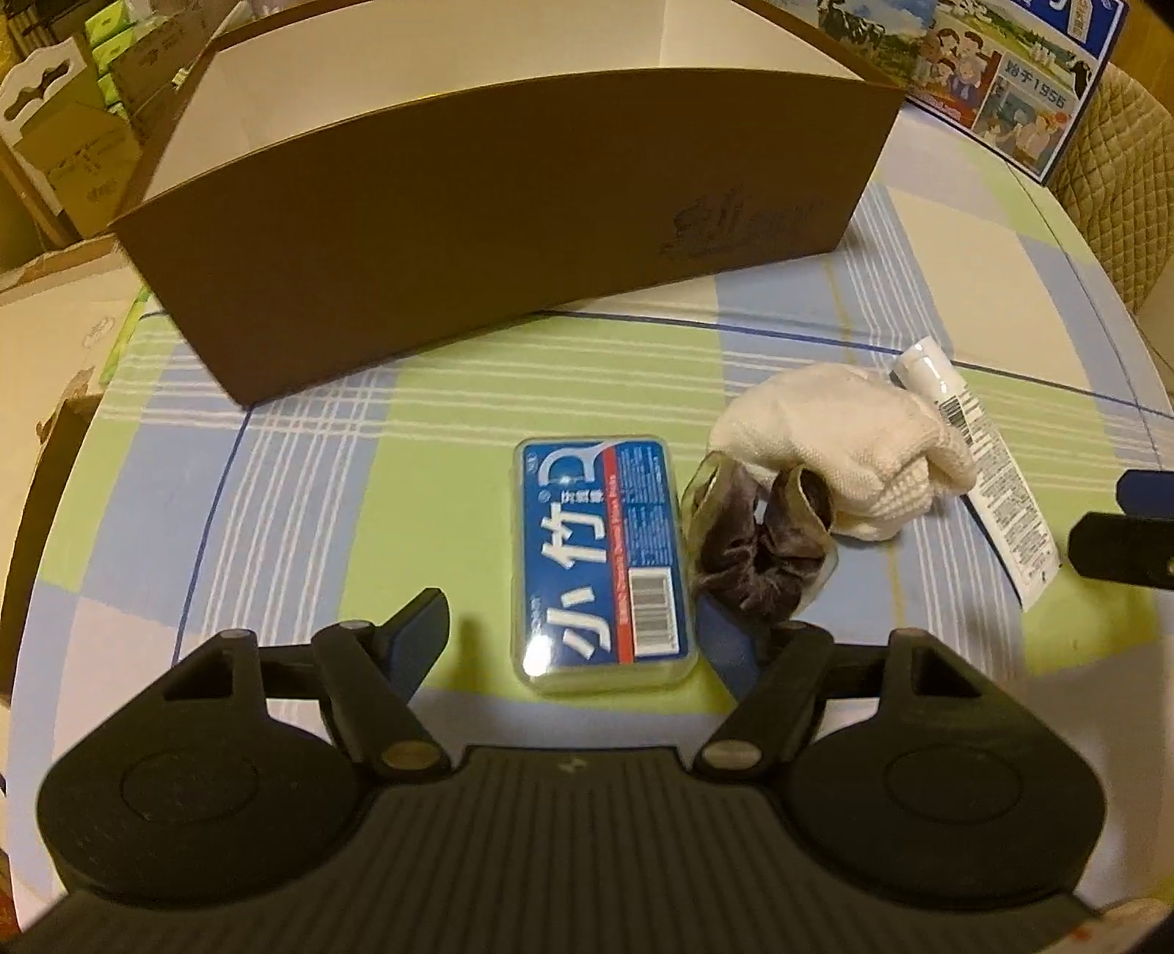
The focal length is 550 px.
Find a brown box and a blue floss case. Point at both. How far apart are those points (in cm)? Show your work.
Brown box: pixel (507, 243), depth ≈ 20.6 cm
Blue floss case: pixel (606, 562), depth ≈ 16.5 cm
Difference in the image plane ≈ 12.4 cm
Depth difference = 20.6 - 16.5 = 4.1 cm
Total distance = √(difference in the image plane² + depth difference²) = √(12.4² + 4.1²) = 13.1 cm
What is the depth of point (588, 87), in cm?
15.2
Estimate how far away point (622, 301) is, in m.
0.258
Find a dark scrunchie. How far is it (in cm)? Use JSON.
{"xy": [760, 547], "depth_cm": 16.5}
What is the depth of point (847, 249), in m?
0.287
